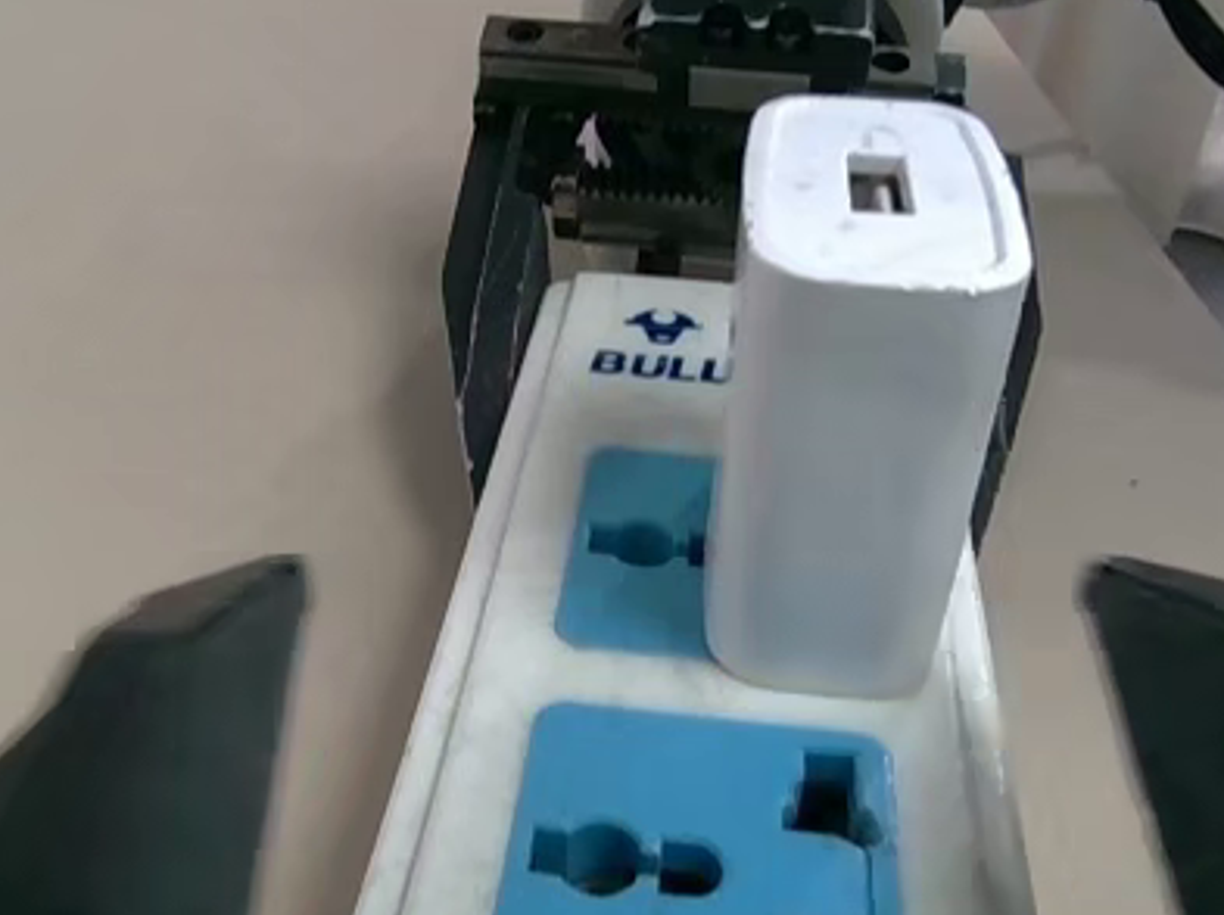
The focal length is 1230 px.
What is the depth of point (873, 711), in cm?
12.1
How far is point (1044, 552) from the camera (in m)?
0.203
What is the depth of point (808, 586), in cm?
11.6
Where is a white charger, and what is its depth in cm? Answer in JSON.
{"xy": [870, 409], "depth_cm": 10.5}
